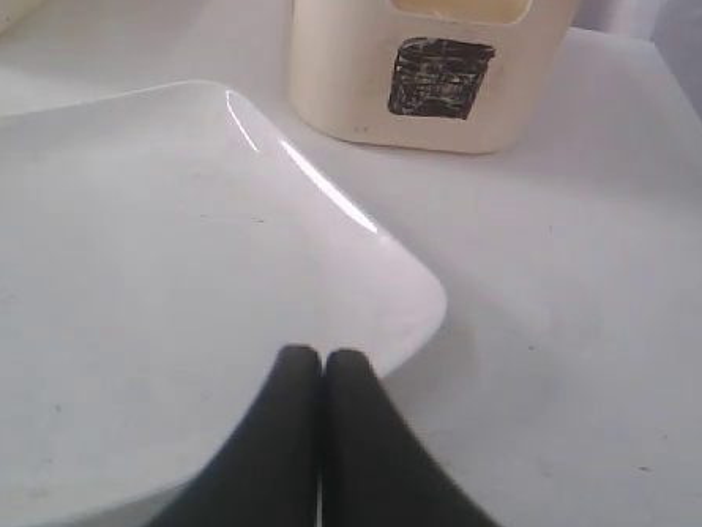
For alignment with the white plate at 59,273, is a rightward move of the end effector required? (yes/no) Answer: No
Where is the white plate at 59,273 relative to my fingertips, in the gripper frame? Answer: Left by 122 millimetres, then down by 93 millimetres, then forward by 230 millimetres
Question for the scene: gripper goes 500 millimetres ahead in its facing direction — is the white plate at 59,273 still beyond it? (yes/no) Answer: No
